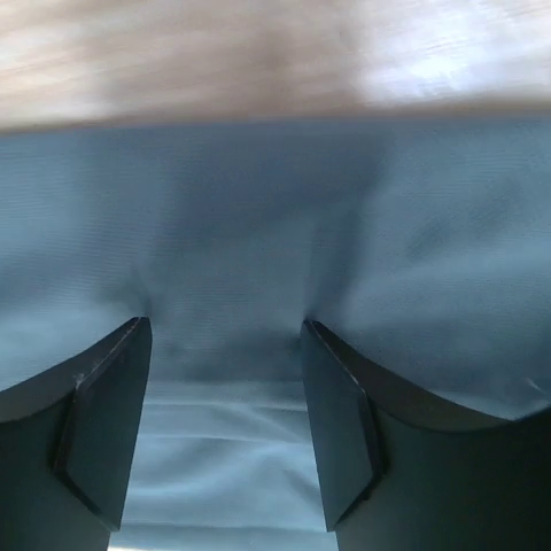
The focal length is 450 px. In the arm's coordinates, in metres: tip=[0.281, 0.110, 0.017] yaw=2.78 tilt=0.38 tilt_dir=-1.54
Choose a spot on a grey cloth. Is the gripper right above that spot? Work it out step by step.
Grey cloth: pixel (437, 241)
Where the gripper would land: (223, 326)
Offset right in the picture ≈ 0.061 m
Offset up in the picture ≈ 0.035 m
Picture right, in the arm's axes = (cos(yaw), sin(yaw)) = (cos(2.78), sin(2.78)) = (-0.935, 0.354)
Picture up, in the arm's axes = (-sin(yaw), cos(yaw)) = (-0.354, -0.935)
Move = offset right · picture right + offset up · picture up = 0.061 · (-0.935, 0.354) + 0.035 · (-0.354, -0.935) = (-0.069, -0.011) m
New position = tip + move = (0.281, 0.110) + (-0.069, -0.011) = (0.212, 0.099) m
Distance to move = √((-0.069)² + (-0.011)²) = 0.070 m
Lined up (within 0.02 m)? 0.070 ≥ 0.02, so no
